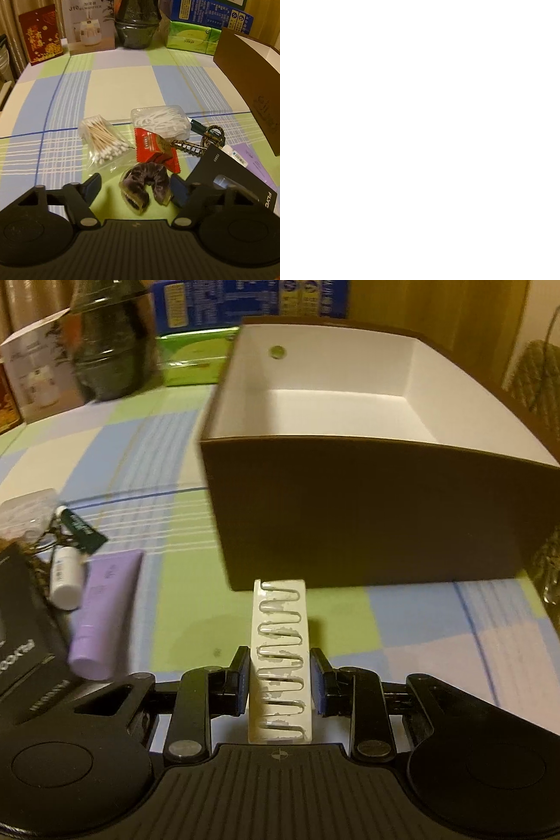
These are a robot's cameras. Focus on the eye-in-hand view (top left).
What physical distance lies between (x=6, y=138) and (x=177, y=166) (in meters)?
0.30

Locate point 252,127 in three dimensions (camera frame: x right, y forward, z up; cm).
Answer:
(23.5, 27.3, 2.6)

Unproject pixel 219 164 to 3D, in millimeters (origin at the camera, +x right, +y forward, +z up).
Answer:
(93, 171, -29)

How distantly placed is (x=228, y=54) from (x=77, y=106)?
0.39 m

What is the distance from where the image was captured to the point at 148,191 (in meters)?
0.20

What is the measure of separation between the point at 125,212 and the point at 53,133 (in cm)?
16.8

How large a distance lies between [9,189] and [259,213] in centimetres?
28.1

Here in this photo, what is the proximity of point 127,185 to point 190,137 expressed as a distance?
5.42 inches

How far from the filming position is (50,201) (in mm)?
82

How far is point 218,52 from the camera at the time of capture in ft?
1.23

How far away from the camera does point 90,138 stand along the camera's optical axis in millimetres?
211

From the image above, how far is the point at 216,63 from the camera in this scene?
0.40 meters

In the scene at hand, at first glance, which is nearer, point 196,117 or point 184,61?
point 196,117

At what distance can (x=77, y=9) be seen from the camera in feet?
0.90

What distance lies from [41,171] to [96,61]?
299 millimetres

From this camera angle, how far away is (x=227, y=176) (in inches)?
6.38

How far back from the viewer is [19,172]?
0.19 metres

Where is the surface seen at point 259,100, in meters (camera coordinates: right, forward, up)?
(0.255, 0.264, 0.083)

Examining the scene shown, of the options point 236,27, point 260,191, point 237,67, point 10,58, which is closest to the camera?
point 260,191

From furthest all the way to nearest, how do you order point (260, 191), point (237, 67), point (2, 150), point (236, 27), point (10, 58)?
point (10, 58), point (236, 27), point (237, 67), point (2, 150), point (260, 191)

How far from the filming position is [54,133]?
0.24m

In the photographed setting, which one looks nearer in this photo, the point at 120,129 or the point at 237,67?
the point at 120,129

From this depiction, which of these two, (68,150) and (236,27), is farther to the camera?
(236,27)
